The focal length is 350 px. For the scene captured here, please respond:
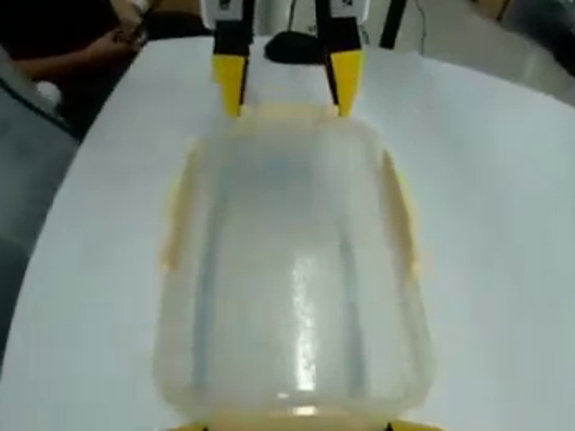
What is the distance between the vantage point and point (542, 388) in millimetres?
206

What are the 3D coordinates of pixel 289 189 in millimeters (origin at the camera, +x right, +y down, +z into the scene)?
(2, -17, 227)

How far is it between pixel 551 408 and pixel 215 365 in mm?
270

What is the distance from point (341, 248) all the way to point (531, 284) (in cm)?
21.0

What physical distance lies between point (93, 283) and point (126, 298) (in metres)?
0.033

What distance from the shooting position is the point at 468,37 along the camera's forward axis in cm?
277.6

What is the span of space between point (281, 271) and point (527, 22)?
194.86 inches

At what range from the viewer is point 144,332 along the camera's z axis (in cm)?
22.0

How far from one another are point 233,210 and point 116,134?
217 millimetres

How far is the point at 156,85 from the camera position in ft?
1.342

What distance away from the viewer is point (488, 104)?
1.512ft

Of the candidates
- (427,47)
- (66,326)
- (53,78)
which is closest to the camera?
(66,326)

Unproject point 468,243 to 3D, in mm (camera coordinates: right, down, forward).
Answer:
(165, 22, 289)

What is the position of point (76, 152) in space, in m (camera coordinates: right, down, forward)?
(-0.230, -0.075, 0.331)

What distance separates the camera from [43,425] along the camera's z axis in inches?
6.56

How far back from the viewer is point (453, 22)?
2986 millimetres

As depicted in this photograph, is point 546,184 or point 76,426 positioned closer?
point 76,426

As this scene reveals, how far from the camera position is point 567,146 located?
0.441 m

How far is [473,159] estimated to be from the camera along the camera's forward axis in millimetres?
367

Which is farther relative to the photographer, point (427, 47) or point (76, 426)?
point (427, 47)

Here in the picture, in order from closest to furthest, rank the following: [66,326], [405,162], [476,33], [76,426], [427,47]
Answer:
[76,426] → [66,326] → [405,162] → [427,47] → [476,33]

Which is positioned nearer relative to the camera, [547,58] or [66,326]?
[66,326]

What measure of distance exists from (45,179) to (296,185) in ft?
0.893
